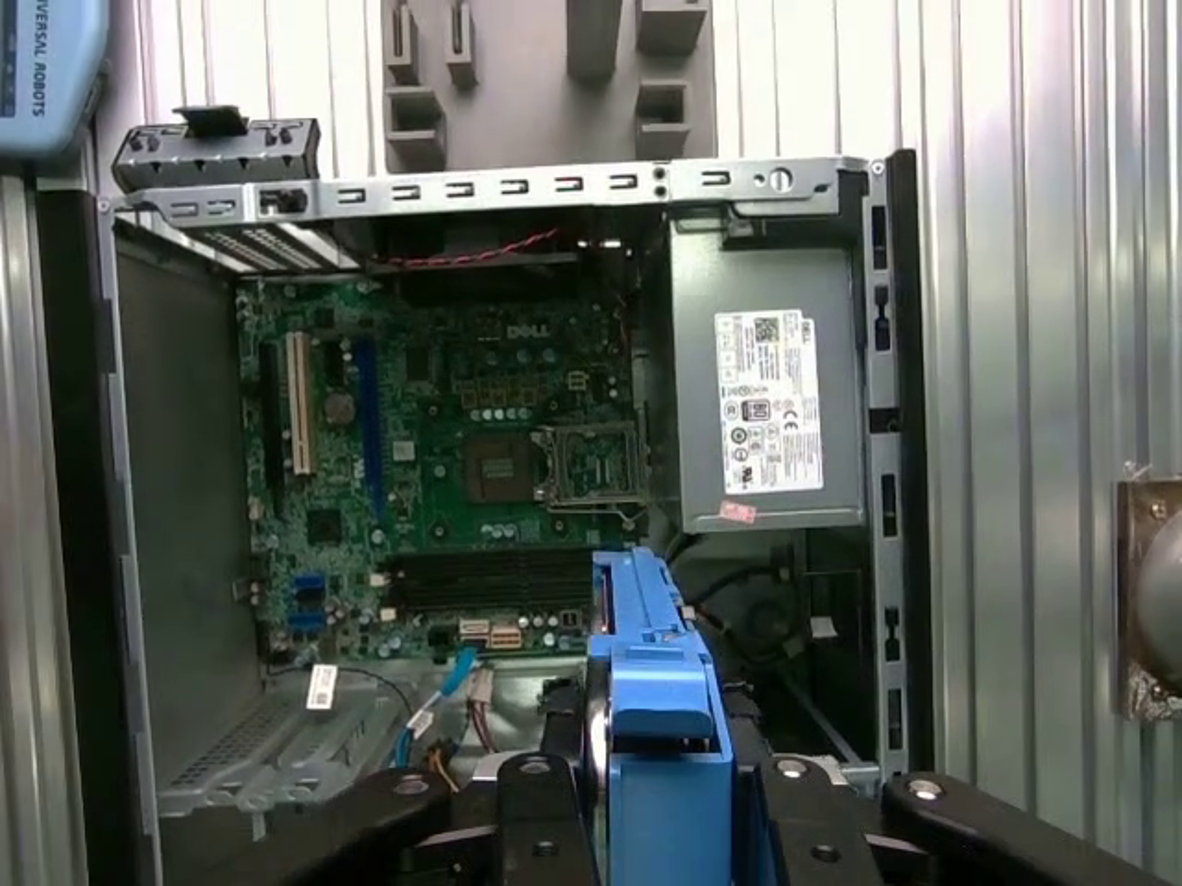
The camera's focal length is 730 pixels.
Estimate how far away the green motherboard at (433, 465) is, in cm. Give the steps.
Real span: about 24.1 cm
Endpoints: (248, 474), (641, 456)
Span in the image = sqrt((641 - 248)^2 + (474 - 456)^2) = 393 px
Distance from the camera = focal length * real span / span in the image = 730 * 24.1 / 393 = 44.8 cm
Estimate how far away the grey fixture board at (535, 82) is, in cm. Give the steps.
Real span: about 20.5 cm
Endpoints: (384, 86), (712, 79)
Span in the image = sqrt((712 - 384)^2 + (86 - 79)^2) = 328 px
Distance from the camera = focal length * real span / span in the image = 730 * 20.5 / 328 = 45.6 cm
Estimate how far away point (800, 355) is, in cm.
31.1
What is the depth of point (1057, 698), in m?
0.475
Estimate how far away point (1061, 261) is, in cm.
46.7
